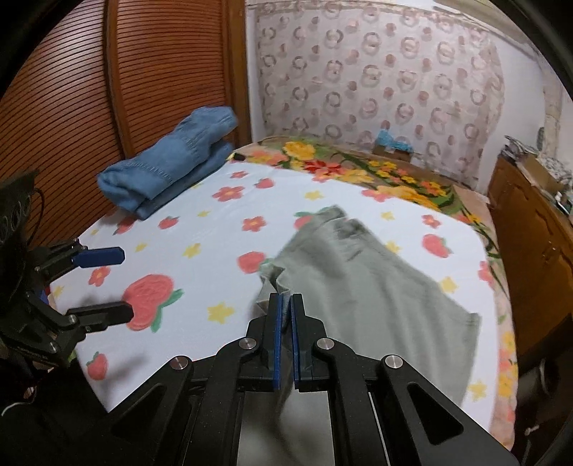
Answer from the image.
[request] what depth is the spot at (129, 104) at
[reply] It's roughly 60.5 centimetres from the lens.
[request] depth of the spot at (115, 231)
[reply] 32.8 centimetres from the camera.
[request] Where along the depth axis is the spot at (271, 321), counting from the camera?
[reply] That's 9.5 centimetres.
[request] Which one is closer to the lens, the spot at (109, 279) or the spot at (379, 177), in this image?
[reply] The spot at (109, 279) is closer.
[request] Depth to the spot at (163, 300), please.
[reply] 22.8 centimetres or so.
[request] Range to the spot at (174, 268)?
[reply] Somewhere near 26.5 centimetres.
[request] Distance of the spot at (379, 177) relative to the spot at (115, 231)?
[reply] About 105.6 centimetres apart.
